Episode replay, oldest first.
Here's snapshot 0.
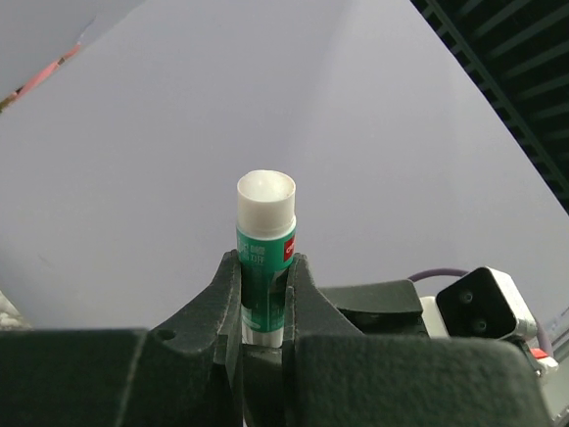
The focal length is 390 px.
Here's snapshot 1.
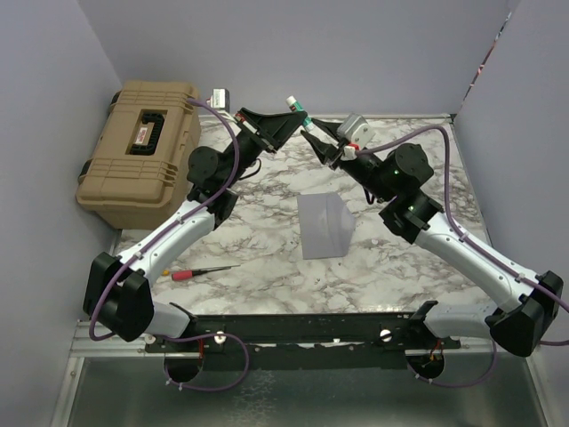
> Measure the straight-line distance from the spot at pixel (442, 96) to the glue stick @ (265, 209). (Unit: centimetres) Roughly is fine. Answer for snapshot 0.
around 73 centimetres
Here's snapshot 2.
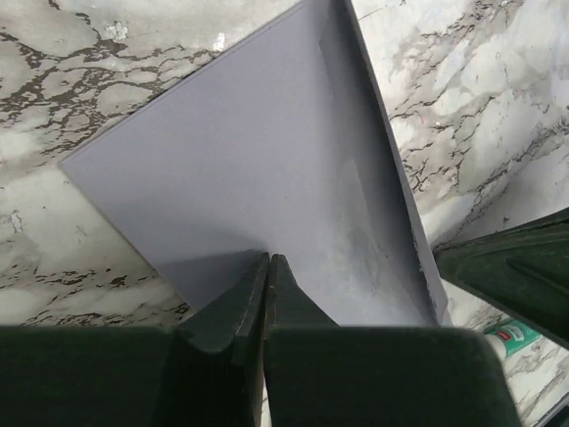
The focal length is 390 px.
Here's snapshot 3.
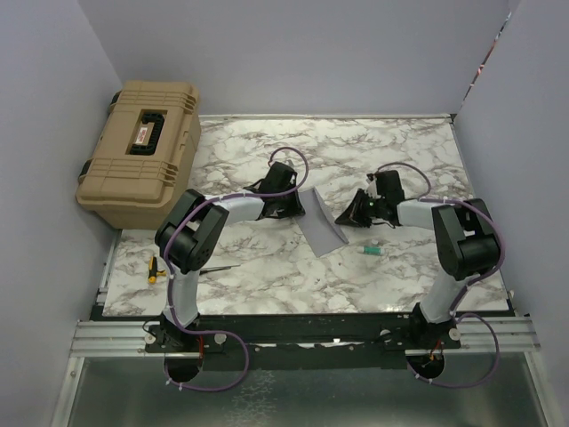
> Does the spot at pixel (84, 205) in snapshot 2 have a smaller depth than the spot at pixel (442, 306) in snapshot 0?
yes
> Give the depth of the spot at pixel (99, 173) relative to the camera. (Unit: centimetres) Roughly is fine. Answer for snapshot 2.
around 11 centimetres
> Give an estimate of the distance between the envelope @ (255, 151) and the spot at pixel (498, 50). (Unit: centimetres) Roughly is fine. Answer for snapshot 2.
around 15 centimetres
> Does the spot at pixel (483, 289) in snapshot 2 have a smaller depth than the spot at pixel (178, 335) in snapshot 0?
no
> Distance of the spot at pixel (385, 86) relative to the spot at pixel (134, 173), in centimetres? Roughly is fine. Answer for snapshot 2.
around 11 centimetres
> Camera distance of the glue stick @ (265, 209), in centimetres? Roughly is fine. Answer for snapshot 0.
around 11 centimetres
